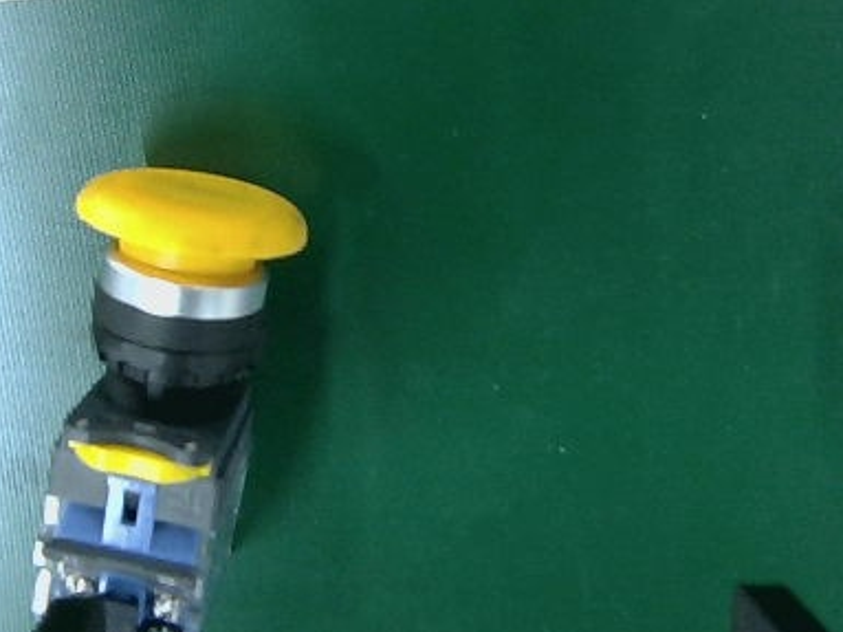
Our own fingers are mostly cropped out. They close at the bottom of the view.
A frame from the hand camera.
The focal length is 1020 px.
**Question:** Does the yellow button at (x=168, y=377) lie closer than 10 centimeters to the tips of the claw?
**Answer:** Yes

